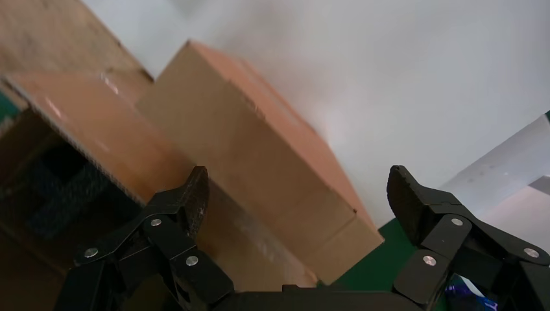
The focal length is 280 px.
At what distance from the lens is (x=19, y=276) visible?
38.1cm

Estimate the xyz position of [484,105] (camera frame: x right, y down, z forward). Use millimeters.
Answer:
(314, -80, 420)

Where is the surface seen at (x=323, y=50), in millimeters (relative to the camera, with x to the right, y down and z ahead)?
(65, -148, 385)

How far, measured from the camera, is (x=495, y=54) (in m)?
0.40

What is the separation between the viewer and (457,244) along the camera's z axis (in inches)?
3.59

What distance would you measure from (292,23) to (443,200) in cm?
32.0

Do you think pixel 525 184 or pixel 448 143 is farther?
pixel 525 184

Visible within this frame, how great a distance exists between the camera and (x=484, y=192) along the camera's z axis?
807 mm

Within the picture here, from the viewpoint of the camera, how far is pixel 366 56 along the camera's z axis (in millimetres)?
390

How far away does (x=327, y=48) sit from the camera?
38.4 centimetres

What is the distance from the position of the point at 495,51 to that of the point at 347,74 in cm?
21.2

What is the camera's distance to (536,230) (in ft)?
2.81

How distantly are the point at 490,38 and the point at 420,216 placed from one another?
0.41 meters

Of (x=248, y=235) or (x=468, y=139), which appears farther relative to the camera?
(x=468, y=139)

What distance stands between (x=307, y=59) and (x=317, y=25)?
4.4 centimetres

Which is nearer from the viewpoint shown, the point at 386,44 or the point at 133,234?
the point at 133,234

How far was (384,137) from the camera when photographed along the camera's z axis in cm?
43.2

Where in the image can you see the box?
(259, 168)
